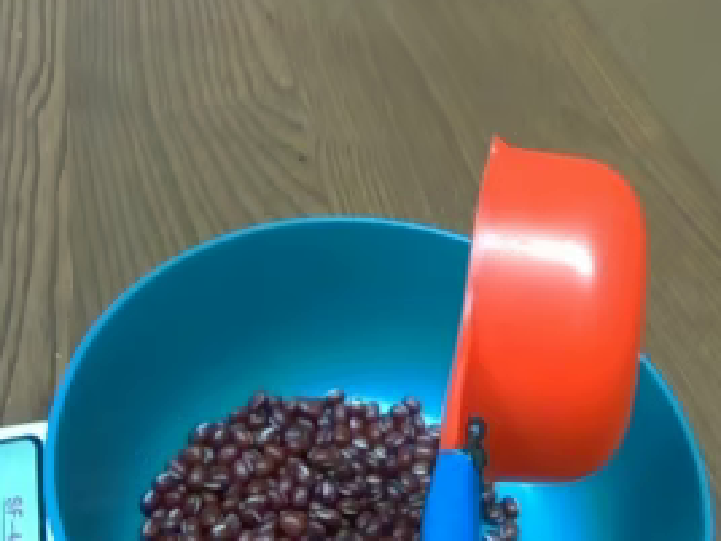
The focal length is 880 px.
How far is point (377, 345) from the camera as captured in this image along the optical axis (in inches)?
11.91

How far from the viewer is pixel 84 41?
51.9 cm

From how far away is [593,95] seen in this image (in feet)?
1.96

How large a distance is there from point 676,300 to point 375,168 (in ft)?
0.58

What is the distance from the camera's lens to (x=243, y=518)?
259 millimetres

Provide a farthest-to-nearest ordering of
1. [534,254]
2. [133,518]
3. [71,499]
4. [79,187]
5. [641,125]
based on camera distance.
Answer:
1. [641,125]
2. [79,187]
3. [133,518]
4. [71,499]
5. [534,254]

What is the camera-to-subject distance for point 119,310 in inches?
9.31

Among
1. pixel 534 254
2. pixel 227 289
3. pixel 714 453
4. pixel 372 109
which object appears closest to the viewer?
pixel 534 254

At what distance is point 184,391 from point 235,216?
0.17 meters

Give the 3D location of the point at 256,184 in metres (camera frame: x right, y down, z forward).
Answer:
(-0.050, -0.042, 0.454)

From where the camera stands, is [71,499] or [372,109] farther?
[372,109]

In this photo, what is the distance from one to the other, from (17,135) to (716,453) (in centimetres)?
36.2

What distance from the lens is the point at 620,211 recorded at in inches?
5.33

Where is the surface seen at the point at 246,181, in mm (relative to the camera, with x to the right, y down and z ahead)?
(-55, -44, 454)

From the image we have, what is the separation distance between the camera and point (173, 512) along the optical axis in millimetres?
259

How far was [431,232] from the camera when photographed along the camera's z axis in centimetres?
28.1

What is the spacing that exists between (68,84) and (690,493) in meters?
0.39

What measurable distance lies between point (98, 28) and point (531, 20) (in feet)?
1.04

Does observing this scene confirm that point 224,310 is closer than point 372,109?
Yes

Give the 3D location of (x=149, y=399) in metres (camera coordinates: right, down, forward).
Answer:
(-0.059, 0.037, 0.255)

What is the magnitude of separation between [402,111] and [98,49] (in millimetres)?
172

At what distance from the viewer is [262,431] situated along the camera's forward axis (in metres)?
0.28
